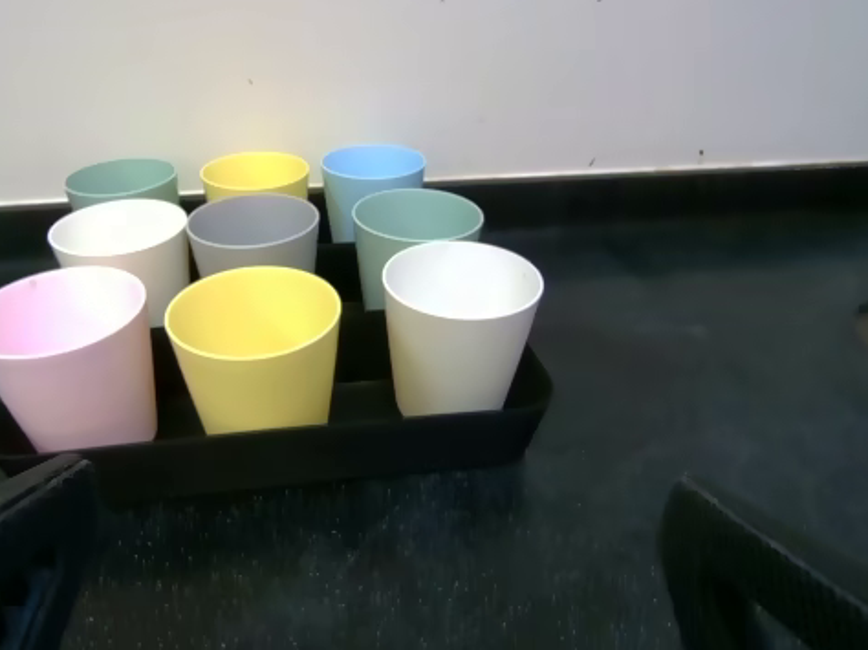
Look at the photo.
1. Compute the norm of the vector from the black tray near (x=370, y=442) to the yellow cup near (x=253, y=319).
Approximately 3.4in.
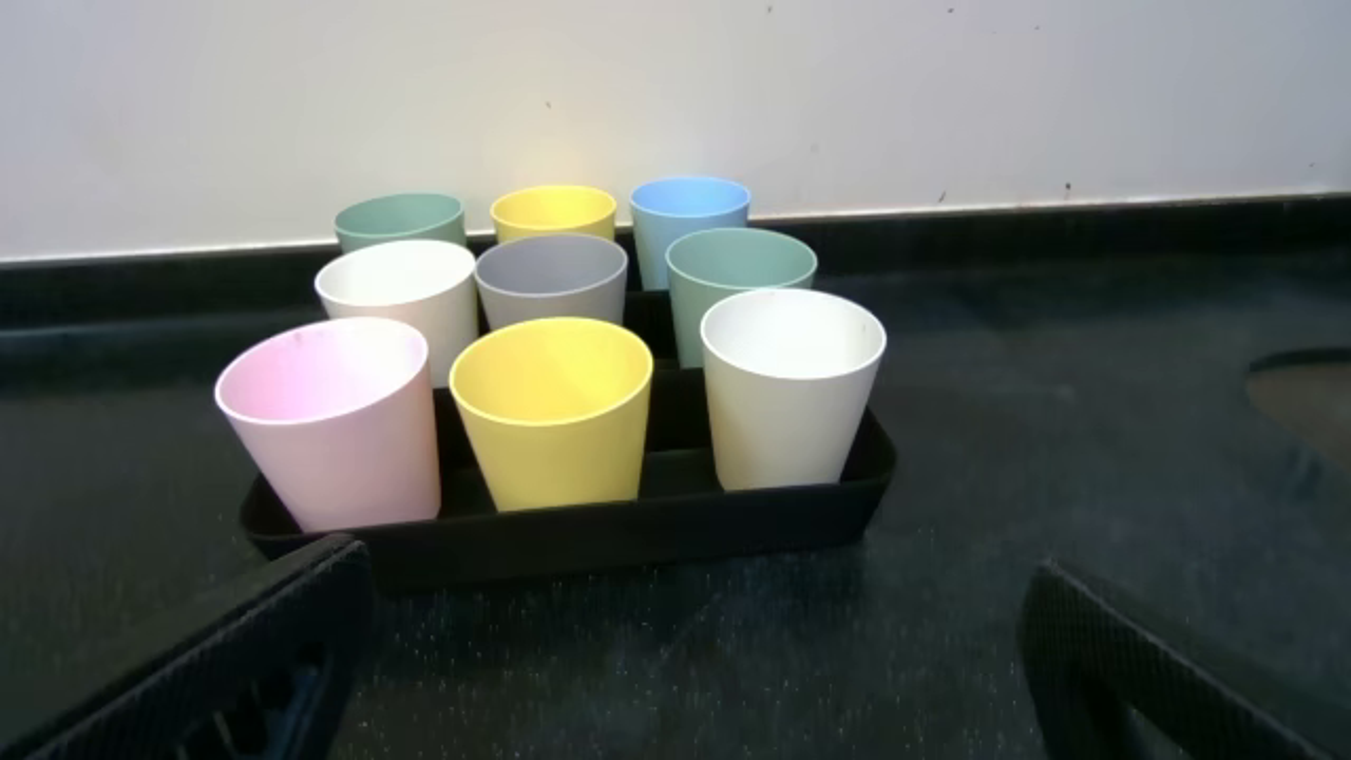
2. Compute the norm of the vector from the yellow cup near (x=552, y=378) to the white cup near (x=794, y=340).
Approximately 4.3in.
